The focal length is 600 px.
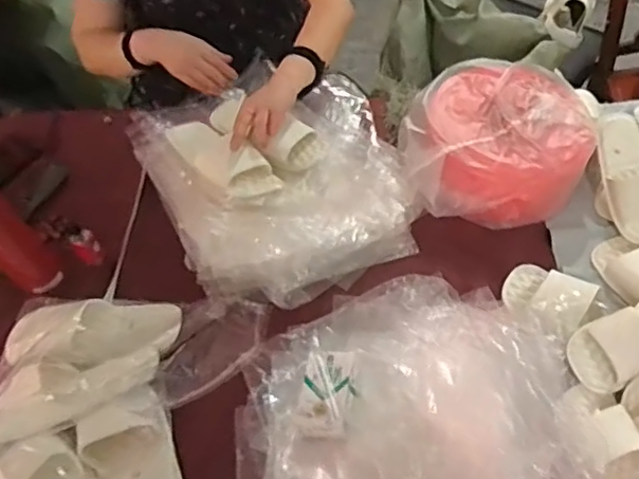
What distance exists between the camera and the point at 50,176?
3.620 feet

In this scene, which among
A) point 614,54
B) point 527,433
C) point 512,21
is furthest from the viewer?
point 614,54

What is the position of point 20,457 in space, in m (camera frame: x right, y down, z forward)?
(-0.340, 0.260, 0.787)

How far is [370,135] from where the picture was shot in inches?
40.54

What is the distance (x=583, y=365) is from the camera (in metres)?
0.747

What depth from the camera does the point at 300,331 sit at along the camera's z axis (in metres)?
0.870

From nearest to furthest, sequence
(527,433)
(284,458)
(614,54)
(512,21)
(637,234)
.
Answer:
(527,433), (284,458), (637,234), (512,21), (614,54)

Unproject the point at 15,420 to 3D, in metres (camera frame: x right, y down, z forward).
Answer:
(-0.349, 0.218, 0.798)

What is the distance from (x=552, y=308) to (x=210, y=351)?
1.539 ft

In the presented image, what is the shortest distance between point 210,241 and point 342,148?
27.6cm

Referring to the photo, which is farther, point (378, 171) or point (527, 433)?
point (378, 171)

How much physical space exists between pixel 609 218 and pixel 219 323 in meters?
0.628

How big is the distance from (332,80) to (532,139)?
1.494ft

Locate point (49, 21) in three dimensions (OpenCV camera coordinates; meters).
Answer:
(-0.708, -0.593, 1.866)

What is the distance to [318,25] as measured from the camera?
3.559 feet

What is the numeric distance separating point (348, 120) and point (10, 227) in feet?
1.743

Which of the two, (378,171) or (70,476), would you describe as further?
(378,171)

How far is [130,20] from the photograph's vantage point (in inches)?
47.74

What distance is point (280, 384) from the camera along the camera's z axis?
83.2cm

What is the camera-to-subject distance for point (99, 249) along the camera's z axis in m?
1.002

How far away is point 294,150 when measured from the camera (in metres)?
1.034

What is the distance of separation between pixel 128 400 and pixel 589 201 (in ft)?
2.445

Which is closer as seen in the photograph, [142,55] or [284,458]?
[284,458]
